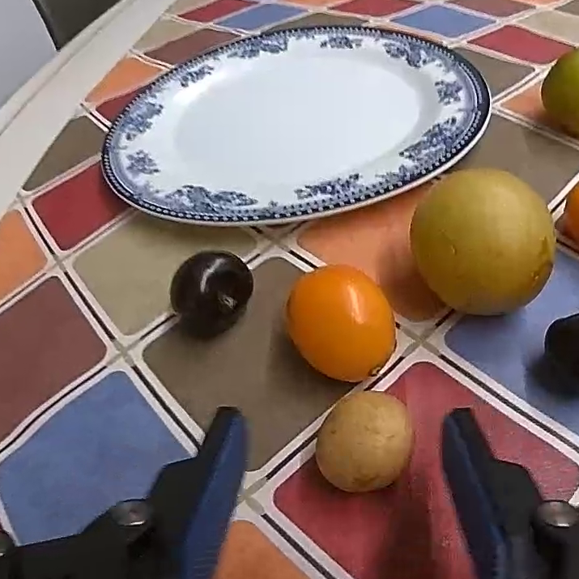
In this photo, which edge of the small tan fruit at (366, 442) faces toward the dark plum: left or right? left
With pixel x growing to the right, is the x of the dark plum minus the x of the orange at (342, 323) negative or positive? negative
Which side of the plate at (155, 197) do I nudge, right or left, so it ends up closer to the middle of the image? left
After spinning the image half a turn, is the plate at (155, 197) on the left-hand side? no
If a horizontal line swept down the image from its top edge, which would it touch first, the small tan fruit at (366, 442) or the dark plum? the dark plum
